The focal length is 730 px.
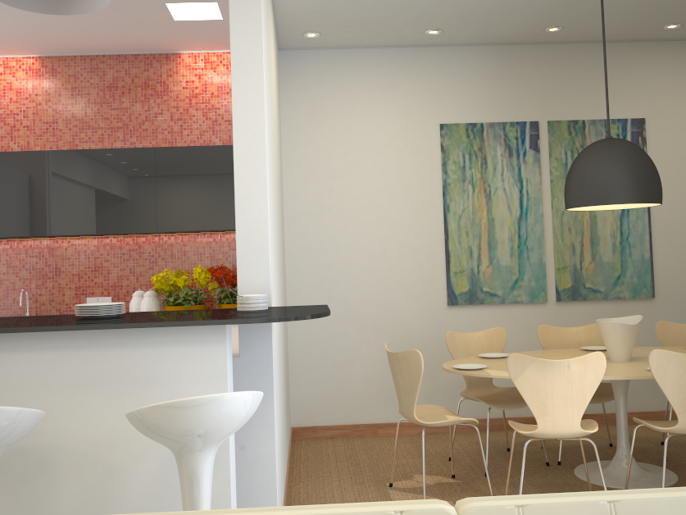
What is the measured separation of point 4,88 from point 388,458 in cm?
421

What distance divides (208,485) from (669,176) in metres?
5.06

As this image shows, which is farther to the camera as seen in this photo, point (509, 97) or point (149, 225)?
point (509, 97)

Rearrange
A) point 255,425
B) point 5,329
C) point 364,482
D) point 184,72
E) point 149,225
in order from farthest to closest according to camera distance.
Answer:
point 184,72 > point 149,225 > point 364,482 > point 255,425 > point 5,329

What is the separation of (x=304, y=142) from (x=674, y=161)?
3112mm

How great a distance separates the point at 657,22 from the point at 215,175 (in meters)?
3.65

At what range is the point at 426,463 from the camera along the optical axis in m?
5.10

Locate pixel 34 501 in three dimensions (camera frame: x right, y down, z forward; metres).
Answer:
(-1.17, 0.92, 2.77)

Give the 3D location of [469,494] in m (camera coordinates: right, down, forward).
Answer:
(0.75, 1.42, 4.41)

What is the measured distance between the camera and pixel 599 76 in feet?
19.9

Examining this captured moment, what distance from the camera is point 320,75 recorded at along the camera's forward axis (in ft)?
19.6

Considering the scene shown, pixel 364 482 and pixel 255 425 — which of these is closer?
pixel 255 425

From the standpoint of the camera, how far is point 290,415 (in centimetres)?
592

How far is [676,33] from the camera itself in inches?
234

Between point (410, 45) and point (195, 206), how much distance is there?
2223 millimetres

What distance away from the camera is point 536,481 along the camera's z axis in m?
4.62

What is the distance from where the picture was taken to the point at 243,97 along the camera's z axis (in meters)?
3.45

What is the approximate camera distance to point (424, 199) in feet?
19.7

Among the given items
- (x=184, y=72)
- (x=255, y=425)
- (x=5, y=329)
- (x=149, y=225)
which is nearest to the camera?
(x=5, y=329)

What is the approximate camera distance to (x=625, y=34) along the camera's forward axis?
233 inches

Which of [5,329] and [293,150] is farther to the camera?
[293,150]

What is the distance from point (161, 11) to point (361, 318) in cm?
280

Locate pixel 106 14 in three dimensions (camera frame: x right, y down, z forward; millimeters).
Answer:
(-1645, -1693, 4977)
